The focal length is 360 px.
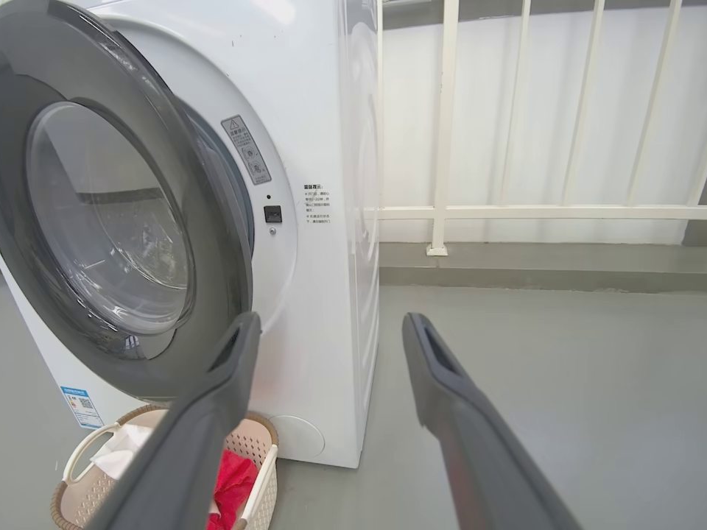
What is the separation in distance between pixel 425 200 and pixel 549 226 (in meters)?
0.468

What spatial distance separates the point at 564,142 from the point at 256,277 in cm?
119.8

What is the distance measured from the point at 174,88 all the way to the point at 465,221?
1200mm

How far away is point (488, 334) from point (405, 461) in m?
0.506

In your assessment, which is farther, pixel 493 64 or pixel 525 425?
pixel 493 64

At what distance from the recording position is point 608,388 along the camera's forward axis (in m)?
0.810

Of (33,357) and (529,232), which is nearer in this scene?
(33,357)

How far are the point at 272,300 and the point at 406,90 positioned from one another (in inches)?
40.09

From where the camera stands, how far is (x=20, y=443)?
26.58 inches

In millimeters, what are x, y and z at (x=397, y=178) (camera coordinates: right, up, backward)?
(155, 312, -1359)

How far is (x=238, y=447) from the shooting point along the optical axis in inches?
22.48

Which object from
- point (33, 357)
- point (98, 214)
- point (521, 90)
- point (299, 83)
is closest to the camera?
point (299, 83)

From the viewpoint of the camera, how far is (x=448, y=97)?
3.903 ft

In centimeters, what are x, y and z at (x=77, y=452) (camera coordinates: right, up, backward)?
(-41.0, -27.8, -47.2)

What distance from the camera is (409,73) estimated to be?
1.238 metres

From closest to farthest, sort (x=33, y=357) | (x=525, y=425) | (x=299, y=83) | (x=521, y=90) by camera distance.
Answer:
(x=299, y=83), (x=525, y=425), (x=33, y=357), (x=521, y=90)

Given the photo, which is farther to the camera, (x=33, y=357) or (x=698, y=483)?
(x=33, y=357)

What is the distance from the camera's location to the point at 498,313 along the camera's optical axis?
3.695 ft

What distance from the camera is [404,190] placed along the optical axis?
53.95 inches

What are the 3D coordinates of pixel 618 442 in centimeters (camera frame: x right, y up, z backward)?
(49.3, -33.0, -67.4)

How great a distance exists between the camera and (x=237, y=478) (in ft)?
1.692

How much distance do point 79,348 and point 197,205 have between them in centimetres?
39.0

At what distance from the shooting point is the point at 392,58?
1.229 meters
